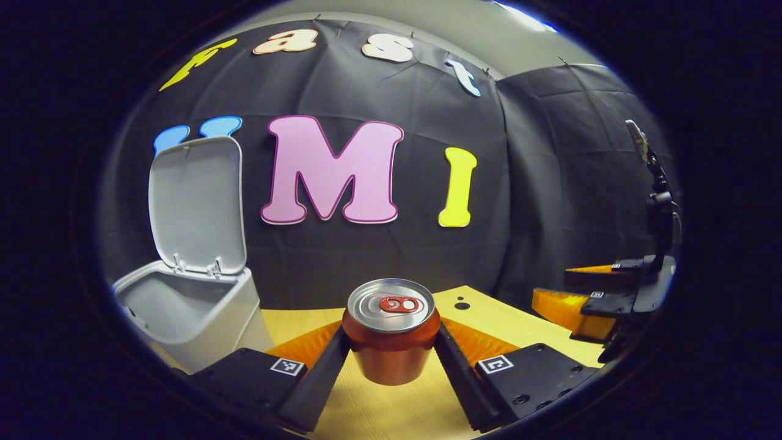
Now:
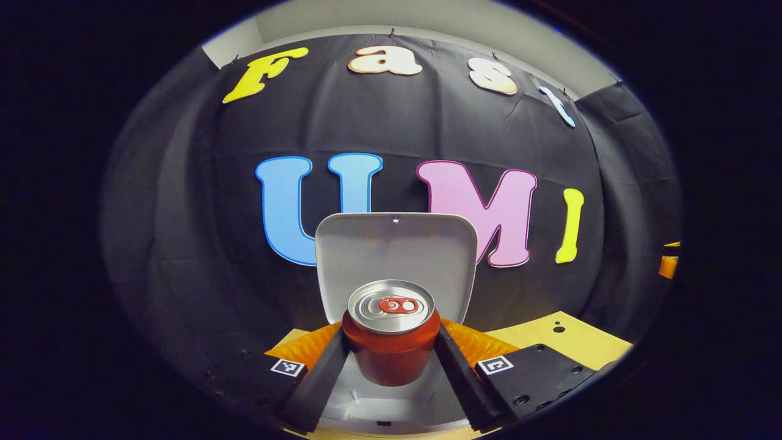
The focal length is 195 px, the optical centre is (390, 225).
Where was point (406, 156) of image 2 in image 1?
[267, 115]
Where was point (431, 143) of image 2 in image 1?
[289, 101]
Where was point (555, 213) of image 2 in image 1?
[435, 172]
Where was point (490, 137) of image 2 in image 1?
[355, 94]
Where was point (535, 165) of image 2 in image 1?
[407, 121]
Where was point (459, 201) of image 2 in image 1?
[306, 150]
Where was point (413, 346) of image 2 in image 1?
on the gripper
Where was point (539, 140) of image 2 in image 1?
[420, 98]
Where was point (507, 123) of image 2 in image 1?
[382, 82]
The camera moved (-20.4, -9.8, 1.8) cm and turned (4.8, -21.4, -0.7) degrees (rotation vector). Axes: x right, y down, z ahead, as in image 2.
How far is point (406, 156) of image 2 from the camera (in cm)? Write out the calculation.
Same point in image 1: (267, 115)
Lens distortion: too large to triangulate
Depth by eye ~ 44.1 cm
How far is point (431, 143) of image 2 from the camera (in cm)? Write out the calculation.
Same point in image 1: (289, 101)
Lens distortion: too large to triangulate
Depth by eye ~ 43.9 cm
